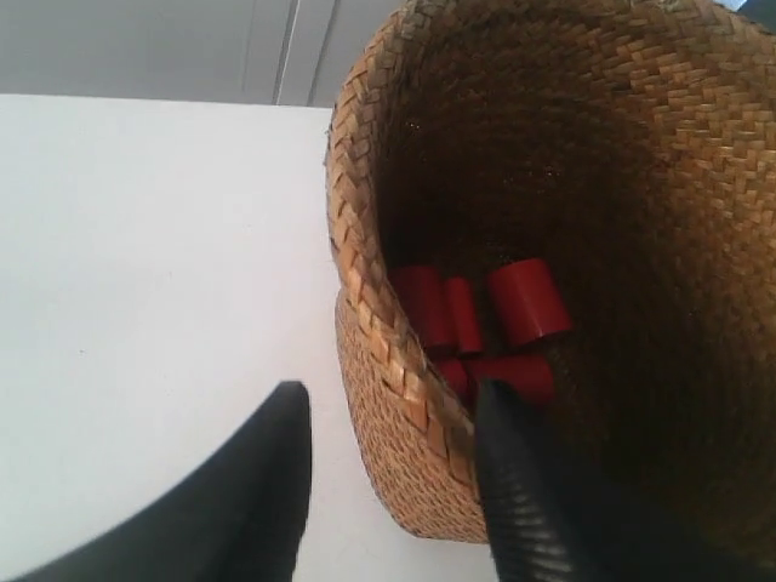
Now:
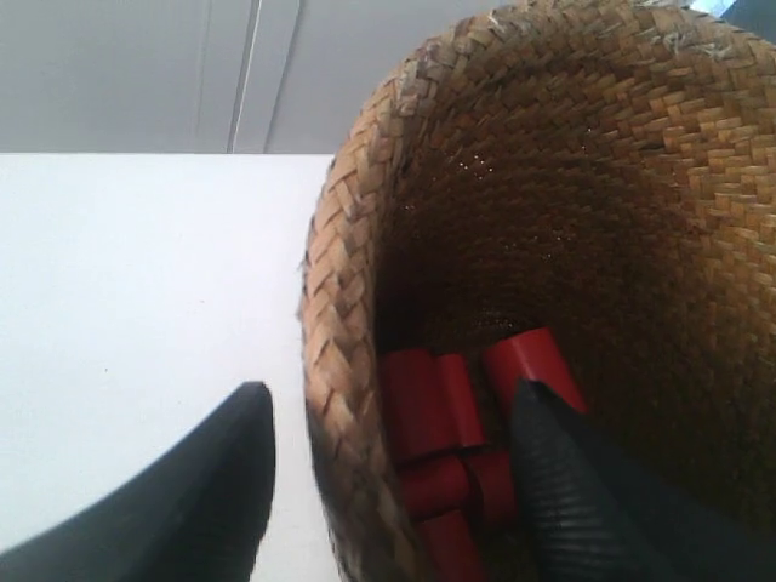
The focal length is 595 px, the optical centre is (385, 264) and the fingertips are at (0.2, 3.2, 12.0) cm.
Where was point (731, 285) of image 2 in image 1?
[692, 211]
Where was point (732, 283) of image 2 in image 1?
[693, 209]
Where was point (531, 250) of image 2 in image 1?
[526, 185]
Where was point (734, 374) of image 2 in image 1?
[695, 289]
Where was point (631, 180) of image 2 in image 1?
[606, 117]
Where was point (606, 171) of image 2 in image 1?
[585, 109]
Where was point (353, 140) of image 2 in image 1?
[366, 52]
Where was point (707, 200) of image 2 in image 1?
[670, 135]
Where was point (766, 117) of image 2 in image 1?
[713, 61]
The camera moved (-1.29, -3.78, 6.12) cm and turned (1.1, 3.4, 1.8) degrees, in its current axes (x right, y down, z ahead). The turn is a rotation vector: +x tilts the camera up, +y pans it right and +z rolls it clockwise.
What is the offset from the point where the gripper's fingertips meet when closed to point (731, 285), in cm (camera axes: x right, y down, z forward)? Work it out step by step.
Match in image 1: (692, 211)
Lens distortion: small
Corrected for the turn = (692, 211) rotated by (-1.1, -3.4, -1.8) degrees = (647, 215)
Disparity in x = 647 - 731 = -84 px
Pixels from centre = 647 - 385 = 262 px
Depth = (focal length × move right - pixels from centre × move ahead) / disparity = (595 × (-1.29) - 262 × 6.12) / (-84) = (-767.55 - 1603.44) / (-84) = -2370.99 / (-84) = 28.2 cm
Right of the camera ≈ 16.2 cm
Down from the camera ≈ 1.0 cm
Offset = (right, down, depth) - fingertips = (16.2, 1.0, 28.2) - (0.2, 3.2, 12.0) = (16.0, -2.2, 16.2) cm
Between the fingers? no
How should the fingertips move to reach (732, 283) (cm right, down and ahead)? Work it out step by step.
Match in image 1: (693, 209)
Lens distortion: small
Corrected for the turn = (693, 209) rotated by (-1.1, -3.4, -1.8) degrees = (647, 213)
Disparity in x = 647 - 732 = -85 px
Pixels from centre = 647 - 385 = 262 px
Depth = (focal length × move right - pixels from centre × move ahead) / disparity = (595 × (-1.29) - 262 × 6.12) / (-85) = (-767.55 - 1603.44) / (-85) = -2370.99 / (-85) = 27.9 cm
Right of the camera ≈ 16.1 cm
Down from the camera ≈ 0.9 cm
Offset = (right, down, depth) - fingertips = (16.1, 0.9, 27.9) - (0.2, 3.2, 12.0) = (15.9, -2.3, 15.9) cm
Between the fingers? no
